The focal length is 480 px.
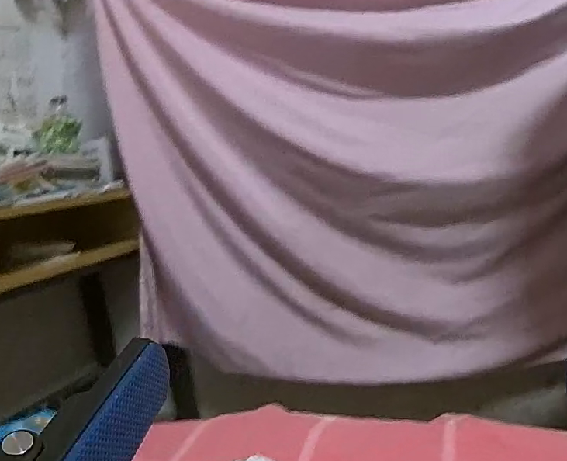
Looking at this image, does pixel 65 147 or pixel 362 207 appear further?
pixel 65 147

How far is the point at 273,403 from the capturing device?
4.045 ft

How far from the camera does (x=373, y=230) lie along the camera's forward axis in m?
0.998

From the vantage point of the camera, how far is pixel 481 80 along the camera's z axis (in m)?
0.900

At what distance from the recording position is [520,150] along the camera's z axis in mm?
864

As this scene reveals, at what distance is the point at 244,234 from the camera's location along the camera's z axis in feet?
3.591

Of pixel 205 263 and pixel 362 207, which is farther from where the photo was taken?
pixel 205 263

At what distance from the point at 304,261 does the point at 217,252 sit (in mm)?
213

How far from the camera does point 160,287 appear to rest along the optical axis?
116.0 centimetres

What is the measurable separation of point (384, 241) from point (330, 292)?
162 mm

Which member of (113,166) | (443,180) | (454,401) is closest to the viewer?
(443,180)

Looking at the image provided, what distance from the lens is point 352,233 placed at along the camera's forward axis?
3.339ft

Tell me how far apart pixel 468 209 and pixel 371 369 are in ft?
1.362

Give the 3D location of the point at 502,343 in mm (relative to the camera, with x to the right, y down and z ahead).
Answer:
(462, 250, 929)

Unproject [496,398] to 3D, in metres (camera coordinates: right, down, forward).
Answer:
(0.497, 0.415, 1.019)

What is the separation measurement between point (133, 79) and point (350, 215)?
650 mm

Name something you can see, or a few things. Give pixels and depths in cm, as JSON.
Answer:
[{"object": "hanging pink sheet", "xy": [405, 183], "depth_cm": 94.4}]

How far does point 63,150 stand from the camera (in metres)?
1.143
